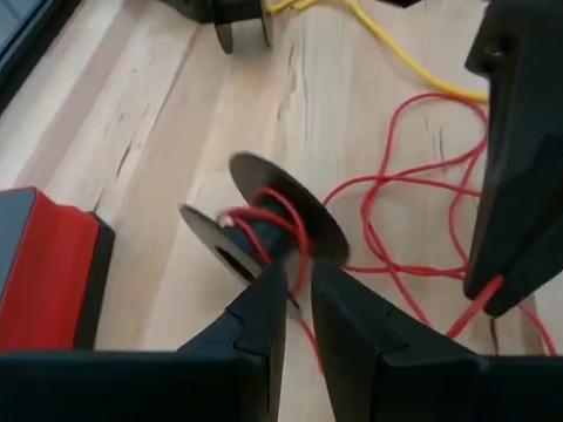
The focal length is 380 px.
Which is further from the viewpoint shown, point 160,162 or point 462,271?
point 160,162

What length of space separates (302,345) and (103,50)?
29.4cm

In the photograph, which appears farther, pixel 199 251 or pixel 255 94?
pixel 255 94

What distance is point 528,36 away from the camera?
0.291ft

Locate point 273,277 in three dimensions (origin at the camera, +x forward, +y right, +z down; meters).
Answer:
(0.093, -0.002, 0.016)

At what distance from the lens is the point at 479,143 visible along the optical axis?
0.216m

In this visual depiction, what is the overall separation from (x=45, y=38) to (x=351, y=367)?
0.390 meters

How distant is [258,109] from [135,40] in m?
0.148

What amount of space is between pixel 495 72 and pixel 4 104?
341 millimetres

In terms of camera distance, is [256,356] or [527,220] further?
[527,220]

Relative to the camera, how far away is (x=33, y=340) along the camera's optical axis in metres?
0.152

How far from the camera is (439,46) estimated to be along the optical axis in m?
0.261

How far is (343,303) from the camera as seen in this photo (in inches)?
3.07

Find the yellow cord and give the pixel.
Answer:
(407, 61)

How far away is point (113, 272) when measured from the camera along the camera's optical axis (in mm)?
204

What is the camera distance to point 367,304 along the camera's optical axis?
77 mm

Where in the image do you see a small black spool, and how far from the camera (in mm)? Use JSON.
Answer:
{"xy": [268, 229], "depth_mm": 148}

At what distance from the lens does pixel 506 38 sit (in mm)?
94

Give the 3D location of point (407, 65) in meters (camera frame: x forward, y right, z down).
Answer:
(0.256, 0.083, -0.097)
